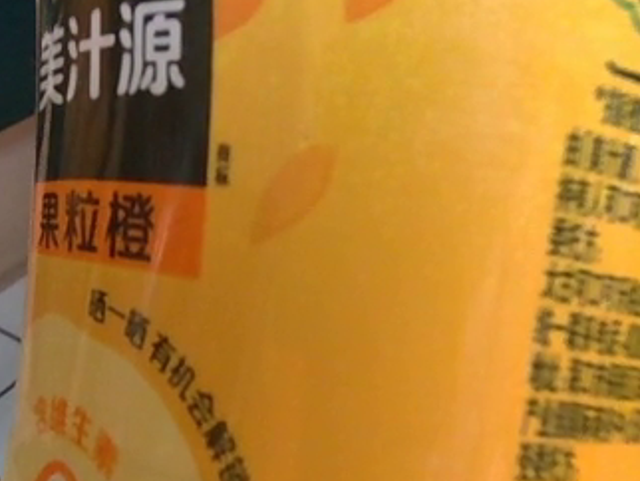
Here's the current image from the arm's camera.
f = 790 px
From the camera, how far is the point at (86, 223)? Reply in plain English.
In camera coordinates, the point at (86, 223) has a depth of 2.5 inches.

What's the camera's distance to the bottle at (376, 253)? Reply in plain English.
The range from the camera to the bottle at (376, 253) is 2.2 inches.

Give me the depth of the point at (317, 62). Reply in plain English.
From the look of it, the point at (317, 62) is 2.2 inches from the camera.

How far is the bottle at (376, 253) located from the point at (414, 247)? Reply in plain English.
Measured in 3D, the distance from the bottle at (376, 253) to the point at (414, 247) is 0.1 inches.

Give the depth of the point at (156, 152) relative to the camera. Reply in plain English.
The point at (156, 152) has a depth from the camera of 2.3 inches.

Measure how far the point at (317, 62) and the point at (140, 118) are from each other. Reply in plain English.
The segment joining the point at (317, 62) and the point at (140, 118) has a length of 0.6 inches.

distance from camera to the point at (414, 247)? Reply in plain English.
In this image, the depth of the point at (414, 247) is roughly 2.1 inches.

